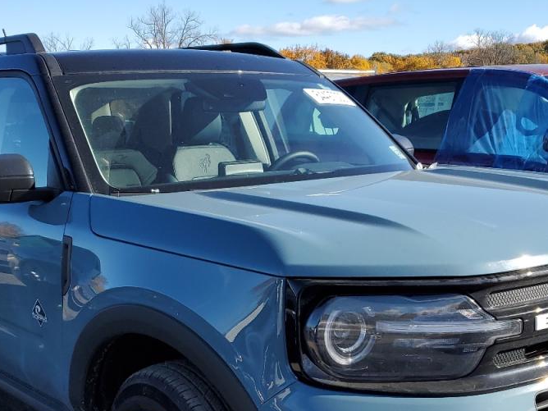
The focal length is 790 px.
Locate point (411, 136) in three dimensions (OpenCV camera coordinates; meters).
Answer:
(1.08, -0.54, 6.23)

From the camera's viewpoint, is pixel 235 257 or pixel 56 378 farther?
pixel 56 378

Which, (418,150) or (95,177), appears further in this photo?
(418,150)

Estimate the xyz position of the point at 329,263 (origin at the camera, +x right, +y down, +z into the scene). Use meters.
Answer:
(0.14, 0.15, 1.99)

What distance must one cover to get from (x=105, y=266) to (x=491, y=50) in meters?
40.2

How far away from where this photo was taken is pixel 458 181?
3.02 m

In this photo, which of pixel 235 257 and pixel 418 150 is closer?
pixel 235 257

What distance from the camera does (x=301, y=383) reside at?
1.94 metres

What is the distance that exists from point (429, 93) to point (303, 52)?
33.9 m

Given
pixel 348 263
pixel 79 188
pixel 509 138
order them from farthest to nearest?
pixel 509 138, pixel 79 188, pixel 348 263

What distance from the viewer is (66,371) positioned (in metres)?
2.82

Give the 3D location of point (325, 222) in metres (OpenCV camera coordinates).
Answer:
(0.15, 0.05, 2.25)

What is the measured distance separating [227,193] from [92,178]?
0.49m

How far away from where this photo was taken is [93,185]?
280 cm

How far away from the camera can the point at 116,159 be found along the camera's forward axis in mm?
2941

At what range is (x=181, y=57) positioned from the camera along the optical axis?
3545 mm

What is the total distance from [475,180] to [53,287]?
1.63 m

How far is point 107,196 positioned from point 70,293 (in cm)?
36

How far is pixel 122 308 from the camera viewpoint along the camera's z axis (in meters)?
2.45

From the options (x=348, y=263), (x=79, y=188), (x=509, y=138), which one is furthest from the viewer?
(x=509, y=138)

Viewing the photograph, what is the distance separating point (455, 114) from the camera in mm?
5888

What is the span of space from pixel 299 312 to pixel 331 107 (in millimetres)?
1966

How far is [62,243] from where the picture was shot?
9.16 ft
